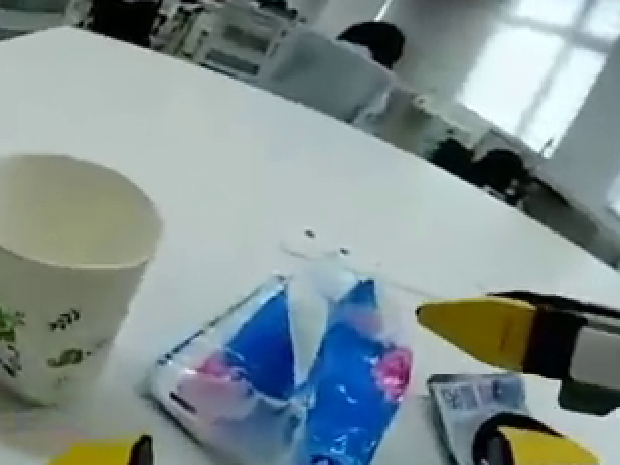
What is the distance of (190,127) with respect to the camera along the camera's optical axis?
1.539ft

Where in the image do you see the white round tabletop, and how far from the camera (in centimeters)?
(226, 196), 36.4 centimeters

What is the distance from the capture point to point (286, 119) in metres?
0.70

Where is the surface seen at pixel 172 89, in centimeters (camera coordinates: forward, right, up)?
(57.7, -20.0, 21.0)

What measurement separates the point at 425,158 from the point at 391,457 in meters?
2.77

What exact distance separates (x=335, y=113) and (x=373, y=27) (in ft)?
1.90

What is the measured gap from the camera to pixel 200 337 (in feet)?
0.66

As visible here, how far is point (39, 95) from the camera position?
1.228 feet

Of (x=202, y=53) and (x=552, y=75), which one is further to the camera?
(x=552, y=75)

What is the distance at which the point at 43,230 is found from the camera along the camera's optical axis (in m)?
0.15

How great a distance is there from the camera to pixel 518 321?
0.13 m

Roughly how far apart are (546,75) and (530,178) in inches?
54.09

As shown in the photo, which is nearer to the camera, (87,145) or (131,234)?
(131,234)

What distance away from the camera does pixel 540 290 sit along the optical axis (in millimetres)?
556

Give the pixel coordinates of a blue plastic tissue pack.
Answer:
[290, 383]

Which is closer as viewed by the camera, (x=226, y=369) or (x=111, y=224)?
(x=111, y=224)

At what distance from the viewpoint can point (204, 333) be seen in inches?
8.15

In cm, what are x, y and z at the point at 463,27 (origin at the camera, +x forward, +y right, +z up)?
(442.9, 181.4, 245.9)

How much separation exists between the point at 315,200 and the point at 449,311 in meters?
0.31
